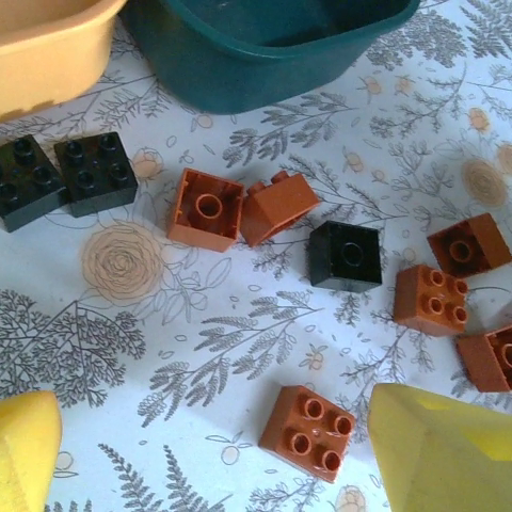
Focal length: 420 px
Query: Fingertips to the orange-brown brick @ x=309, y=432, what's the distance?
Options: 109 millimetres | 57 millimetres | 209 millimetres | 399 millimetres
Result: 109 millimetres
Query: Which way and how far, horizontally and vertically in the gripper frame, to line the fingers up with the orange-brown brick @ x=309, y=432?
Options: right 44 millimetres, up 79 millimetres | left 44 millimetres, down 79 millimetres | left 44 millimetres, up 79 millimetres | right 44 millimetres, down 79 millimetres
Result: right 44 millimetres, down 79 millimetres
